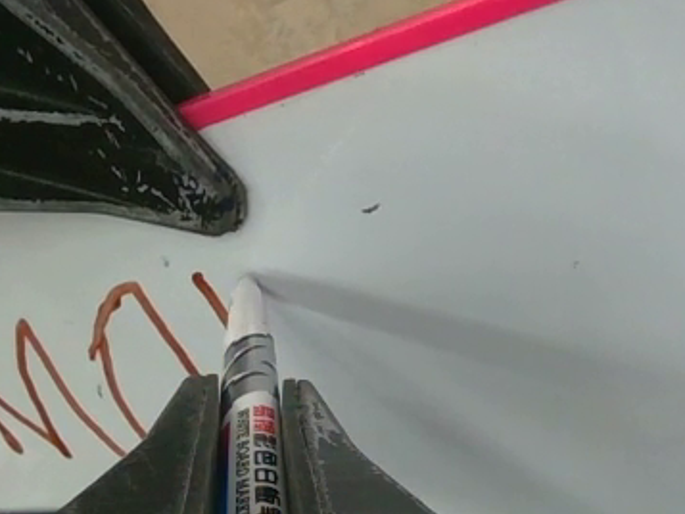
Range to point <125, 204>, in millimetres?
177 mm
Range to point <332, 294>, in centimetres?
19 cm
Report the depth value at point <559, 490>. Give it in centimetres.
21 cm
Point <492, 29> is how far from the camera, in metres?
0.15 m
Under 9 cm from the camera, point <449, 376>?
no
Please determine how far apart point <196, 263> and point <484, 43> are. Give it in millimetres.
83 mm
